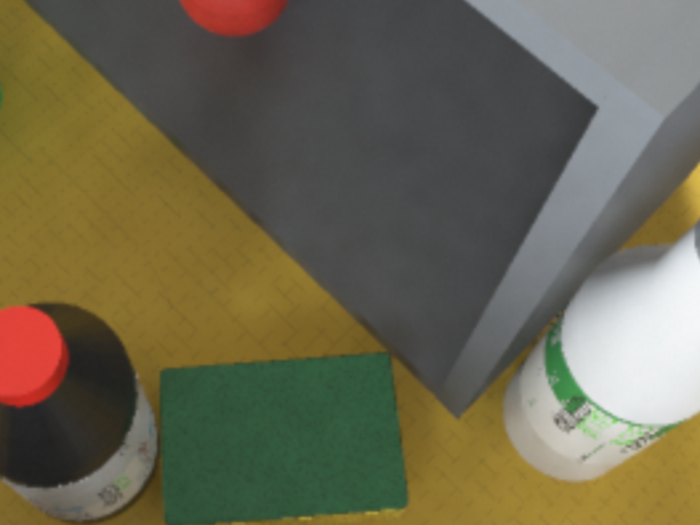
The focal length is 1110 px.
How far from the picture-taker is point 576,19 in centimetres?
25.6

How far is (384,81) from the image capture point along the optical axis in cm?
57.2

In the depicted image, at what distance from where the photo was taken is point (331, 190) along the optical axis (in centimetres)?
54.8

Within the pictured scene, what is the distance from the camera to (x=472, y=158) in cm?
56.0

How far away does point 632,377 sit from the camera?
0.386 metres

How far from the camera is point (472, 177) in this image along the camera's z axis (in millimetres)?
556

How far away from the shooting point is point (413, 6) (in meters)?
0.589
